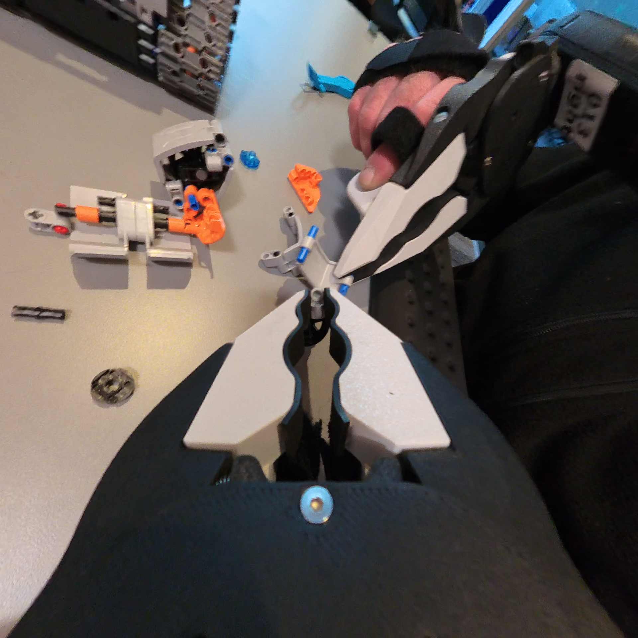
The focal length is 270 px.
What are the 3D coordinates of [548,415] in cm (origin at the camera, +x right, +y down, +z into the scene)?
(14.9, 6.3, 17.4)

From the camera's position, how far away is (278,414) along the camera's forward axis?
70 mm

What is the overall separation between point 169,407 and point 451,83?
0.213 meters

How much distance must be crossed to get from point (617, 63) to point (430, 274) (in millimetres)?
155

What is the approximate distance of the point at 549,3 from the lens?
9.252 ft

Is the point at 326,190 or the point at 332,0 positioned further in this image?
the point at 332,0

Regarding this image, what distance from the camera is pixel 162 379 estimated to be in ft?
0.444

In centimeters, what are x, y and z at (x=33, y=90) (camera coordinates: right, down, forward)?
(-16.4, -13.1, 15.3)

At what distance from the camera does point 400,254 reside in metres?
0.184

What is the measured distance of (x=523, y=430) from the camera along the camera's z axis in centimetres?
18.1

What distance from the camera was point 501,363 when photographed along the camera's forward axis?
0.208 metres

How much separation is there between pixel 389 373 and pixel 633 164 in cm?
17.0

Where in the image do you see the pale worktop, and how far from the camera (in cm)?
[86, 103], 16.6 cm

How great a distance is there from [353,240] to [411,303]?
0.086 m

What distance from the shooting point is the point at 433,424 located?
6.8cm

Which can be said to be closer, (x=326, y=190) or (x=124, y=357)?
(x=124, y=357)

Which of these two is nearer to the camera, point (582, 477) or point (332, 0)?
point (582, 477)

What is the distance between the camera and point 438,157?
14.6 centimetres
